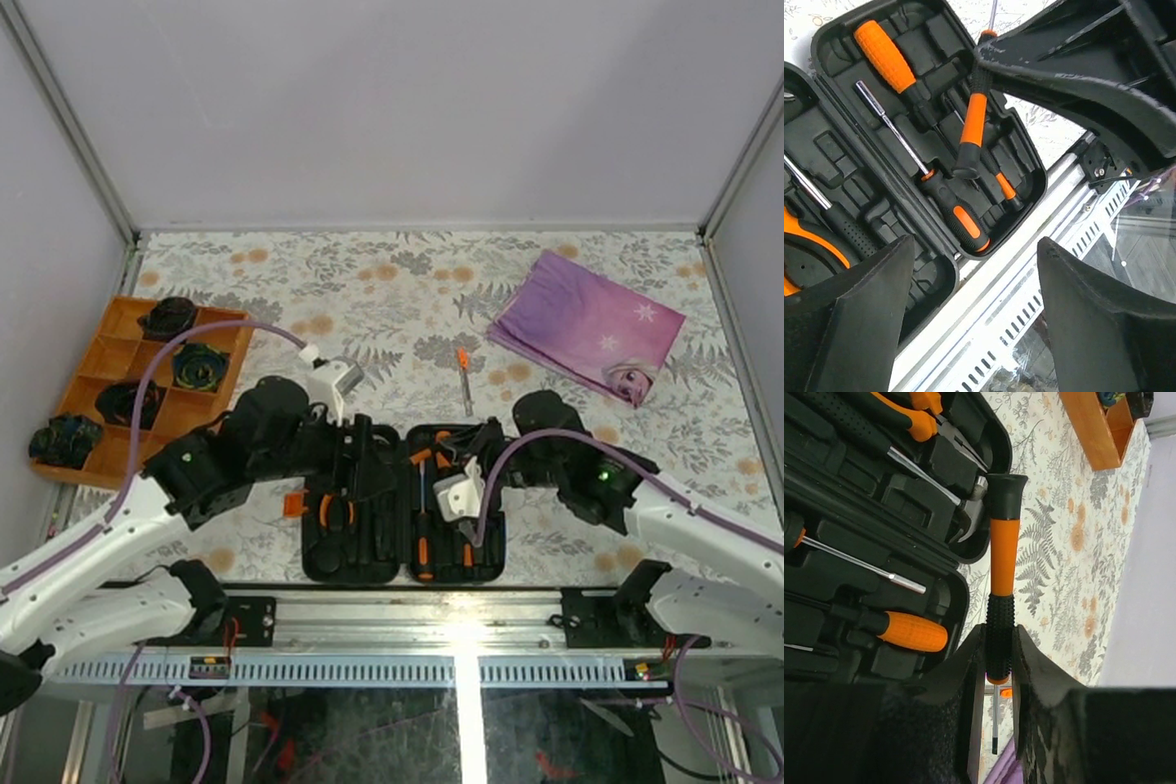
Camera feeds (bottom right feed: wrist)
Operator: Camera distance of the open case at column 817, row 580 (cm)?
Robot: 20.6
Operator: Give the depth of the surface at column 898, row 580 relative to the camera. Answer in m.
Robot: 0.249
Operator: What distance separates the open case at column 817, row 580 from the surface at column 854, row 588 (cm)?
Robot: 2.6
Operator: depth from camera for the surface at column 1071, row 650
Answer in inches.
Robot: 20.8
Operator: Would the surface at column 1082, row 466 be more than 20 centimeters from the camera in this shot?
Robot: Yep.
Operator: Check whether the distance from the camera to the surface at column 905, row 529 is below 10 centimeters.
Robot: Nope.
